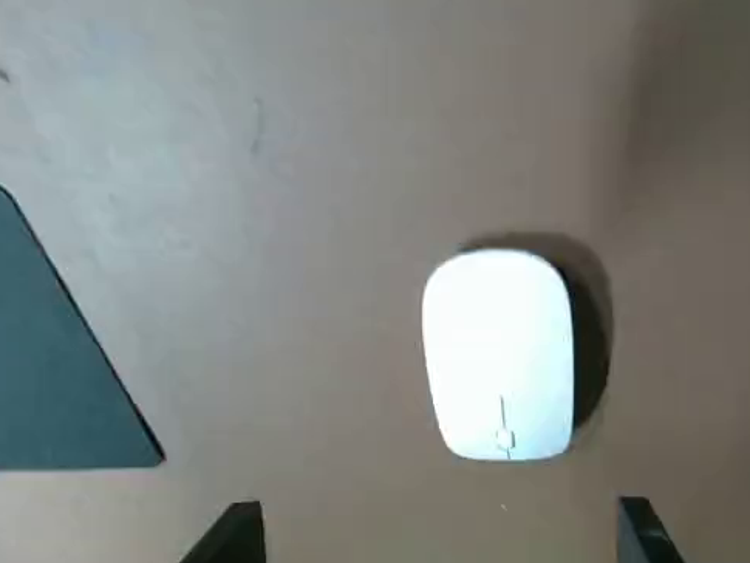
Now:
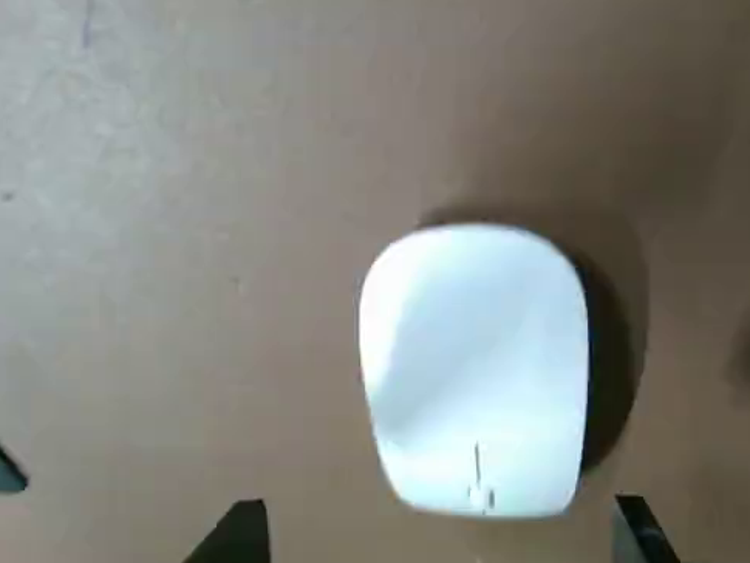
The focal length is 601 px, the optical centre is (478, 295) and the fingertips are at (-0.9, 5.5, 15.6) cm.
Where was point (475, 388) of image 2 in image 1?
[498, 360]
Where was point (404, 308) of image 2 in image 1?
[449, 311]
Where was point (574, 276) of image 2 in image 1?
[561, 284]
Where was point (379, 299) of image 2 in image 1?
[433, 305]
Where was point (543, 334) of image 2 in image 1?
[542, 322]
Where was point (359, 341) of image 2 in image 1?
[422, 333]
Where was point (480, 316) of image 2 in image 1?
[500, 310]
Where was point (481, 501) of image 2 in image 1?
[506, 443]
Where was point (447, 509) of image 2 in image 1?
[482, 456]
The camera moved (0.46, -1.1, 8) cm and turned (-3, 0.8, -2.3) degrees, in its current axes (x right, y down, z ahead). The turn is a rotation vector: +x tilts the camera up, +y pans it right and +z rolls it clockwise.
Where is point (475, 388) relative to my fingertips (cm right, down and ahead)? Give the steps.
Same point in image 1: (498, 360)
Lens distortion: small
Without the rotation = (498, 360) rotated by (3, -0.8, 2.3) degrees = (488, 329)
Parallax in y = 329 − 388 = -59 px
Pixels from centre = 329 − 295 = 34 px
Depth = (focal length × move down − pixels from centre × move ahead) / parallax = (601 × (-1.1) − 34 × 8) / (-59) = (-661.1 − 272) / (-59) = -933.1 / (-59) = 15.8 cm
Right of the camera = (x − centre x) × depth / focal length = (475 − 478) × 15.8 / 601 = -0.1 cm
Down from the camera = (y − centre y) × depth / focal length = (388 − 295) × 15.8 / 601 = 2.4 cm
From the fingertips = (right, down, depth) − fingertips = (-0.1, 2.4, 15.8) − (-0.9, 5.5, 15.6) = (0.8, -3.1, 0.2) cm
Is that point where the fingertips would close? no
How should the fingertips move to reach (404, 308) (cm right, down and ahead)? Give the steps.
Same point in image 1: (449, 311)
Lens distortion: small
Without the rotation = (449, 311) rotated by (3, -0.8, 2.3) degrees = (441, 278)
Parallax in x = 441 − 404 = 37 px
Pixels from centre = 441 − 478 = -37 px
Depth = (focal length × move right − pixels from centre × move ahead) / parallax = (601 × 0.46 − (-37) × 8) / 37 = (276.46 − (-296)) / 37 = 572.46 / 37 = 15.5 cm
Right of the camera = (x − centre x) × depth / focal length = (404 − 478) × 15.5 / 601 = -1.9 cm
Down from the camera = (y − centre y) × depth / focal length = (308 − 295) × 15.5 / 601 = 0.3 cm
From the fingertips = (right, down, depth) − fingertips = (-1.9, 0.3, 15.5) − (-0.9, 5.5, 15.6) = (-1.0, -5.2, -0.1) cm
Is that point where the fingertips would close? no
